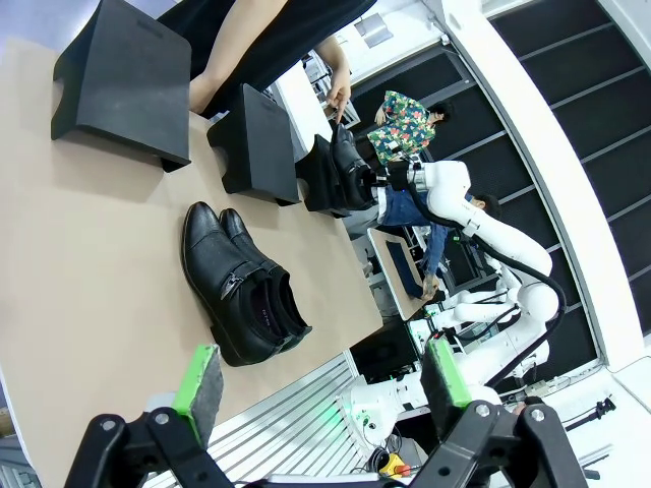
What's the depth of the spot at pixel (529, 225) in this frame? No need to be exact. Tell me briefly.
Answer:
Maybe 438 centimetres.
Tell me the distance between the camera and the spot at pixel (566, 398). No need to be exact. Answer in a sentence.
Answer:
The spot at pixel (566, 398) sits about 356 centimetres away.
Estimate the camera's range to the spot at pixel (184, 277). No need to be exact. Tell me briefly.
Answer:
52 centimetres from the camera.
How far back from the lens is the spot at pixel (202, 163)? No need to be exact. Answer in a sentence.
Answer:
It's about 69 centimetres away.
